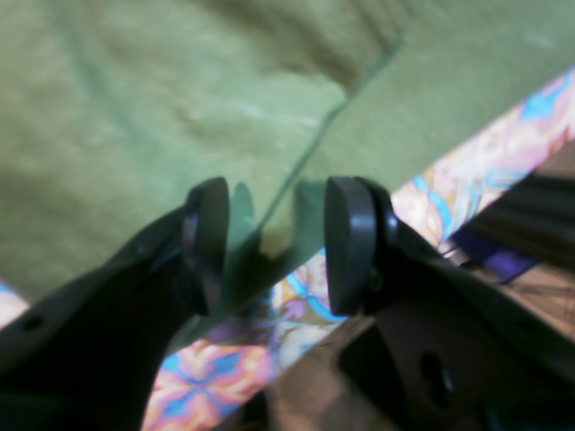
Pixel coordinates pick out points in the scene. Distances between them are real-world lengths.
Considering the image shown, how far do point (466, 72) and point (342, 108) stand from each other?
2.15 inches

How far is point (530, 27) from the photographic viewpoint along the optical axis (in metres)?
0.134

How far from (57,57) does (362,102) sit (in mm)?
136

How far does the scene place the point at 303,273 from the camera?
0.550 ft

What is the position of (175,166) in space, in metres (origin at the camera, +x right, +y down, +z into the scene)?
(-0.053, -0.023, 0.156)

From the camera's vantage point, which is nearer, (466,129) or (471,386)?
(471,386)

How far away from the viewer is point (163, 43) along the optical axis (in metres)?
0.138

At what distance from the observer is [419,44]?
136mm

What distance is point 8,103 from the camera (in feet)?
0.476

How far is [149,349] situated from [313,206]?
0.096 metres

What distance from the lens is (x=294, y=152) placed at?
0.152 meters

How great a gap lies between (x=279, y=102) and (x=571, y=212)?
238 mm

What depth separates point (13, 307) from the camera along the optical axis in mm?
175

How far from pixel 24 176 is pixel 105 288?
122 millimetres

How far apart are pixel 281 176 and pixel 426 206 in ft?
0.239

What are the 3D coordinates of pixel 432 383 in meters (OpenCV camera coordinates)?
(0.033, 0.039, 0.074)

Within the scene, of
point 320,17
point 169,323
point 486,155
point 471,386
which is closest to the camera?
point 471,386

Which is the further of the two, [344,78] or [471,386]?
[344,78]

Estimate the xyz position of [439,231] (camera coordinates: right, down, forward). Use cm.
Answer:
(7.6, 0.8, 16.2)

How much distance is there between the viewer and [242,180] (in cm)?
15.7

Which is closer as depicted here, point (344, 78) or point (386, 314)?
point (386, 314)

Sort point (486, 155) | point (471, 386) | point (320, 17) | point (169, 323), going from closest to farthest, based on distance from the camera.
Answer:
point (471, 386) → point (169, 323) → point (320, 17) → point (486, 155)

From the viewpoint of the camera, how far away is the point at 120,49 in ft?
0.459
